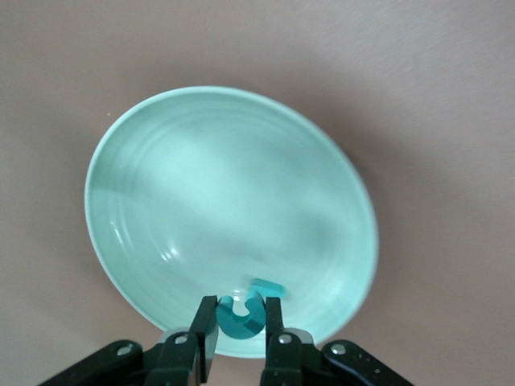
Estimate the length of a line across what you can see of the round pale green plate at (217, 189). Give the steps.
True size ≈ 19.1 cm
Opposite edges: (85, 199), (375, 223)
Size in pixels = sqrt((375 - 85)^2 + (223 - 199)^2) = 291 px
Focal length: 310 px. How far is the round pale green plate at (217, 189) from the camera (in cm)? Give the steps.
Distance from the camera = focal length * true size / size in pixels = 310 * 19.1 / 291 = 20.3 cm
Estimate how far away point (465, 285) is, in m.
0.205
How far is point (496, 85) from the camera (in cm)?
16.1
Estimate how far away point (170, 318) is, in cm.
24.7
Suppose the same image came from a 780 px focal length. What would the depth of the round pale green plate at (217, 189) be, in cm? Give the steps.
Distance from the camera = focal length * true size / size in pixels = 780 * 19.1 / 291 = 51.2 cm
